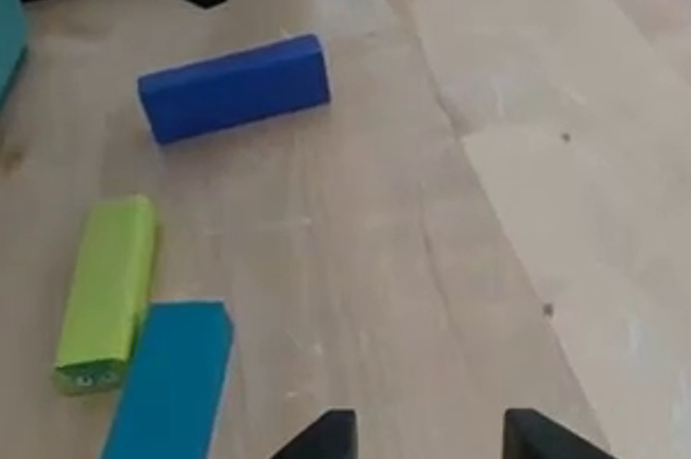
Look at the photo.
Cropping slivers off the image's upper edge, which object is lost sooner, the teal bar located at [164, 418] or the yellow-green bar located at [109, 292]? the yellow-green bar
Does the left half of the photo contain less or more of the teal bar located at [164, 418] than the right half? more
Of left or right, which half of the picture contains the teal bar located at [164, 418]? left
